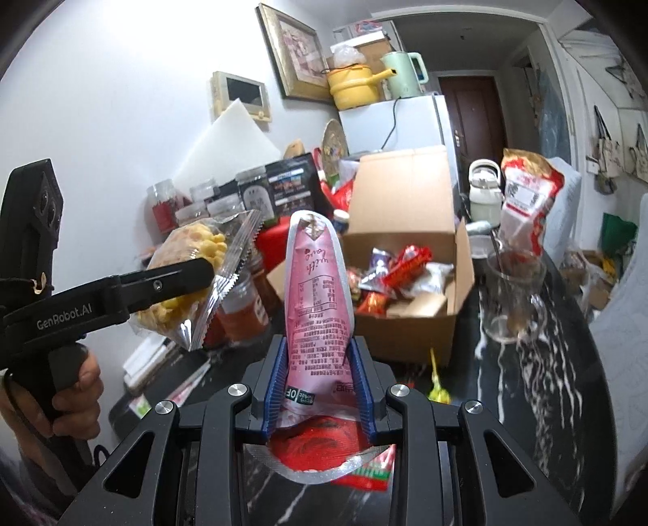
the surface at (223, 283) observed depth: 14.5 centimetres
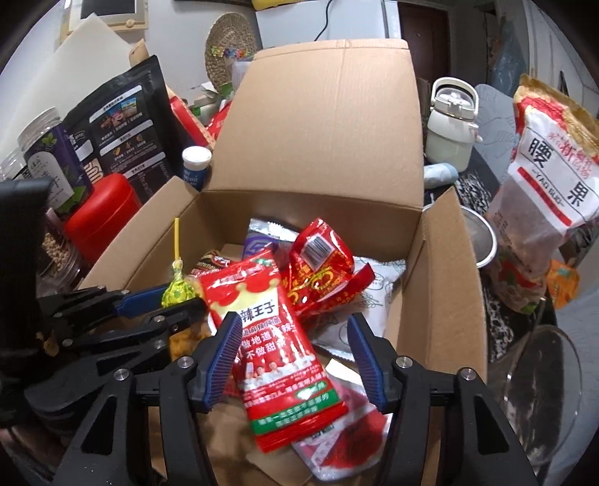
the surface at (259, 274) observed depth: 16.8 centimetres
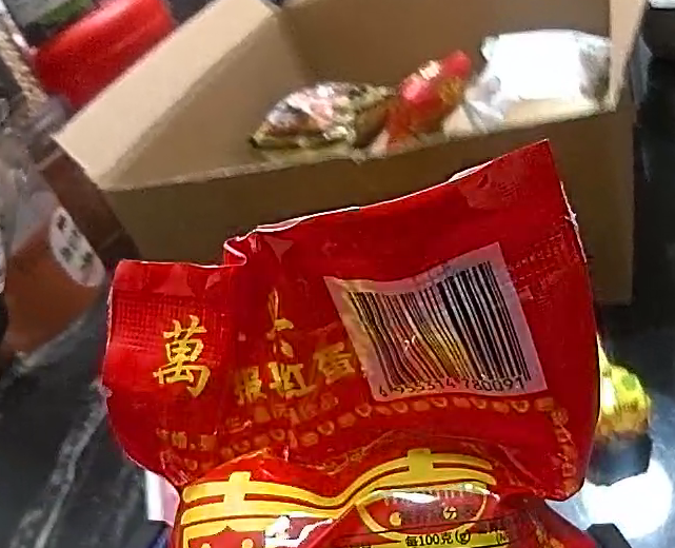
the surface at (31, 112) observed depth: 37.2 centimetres
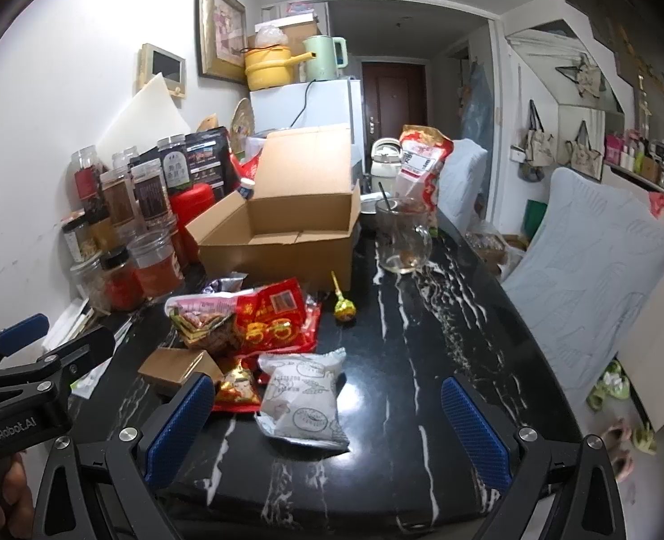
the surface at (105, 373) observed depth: 27.3 centimetres
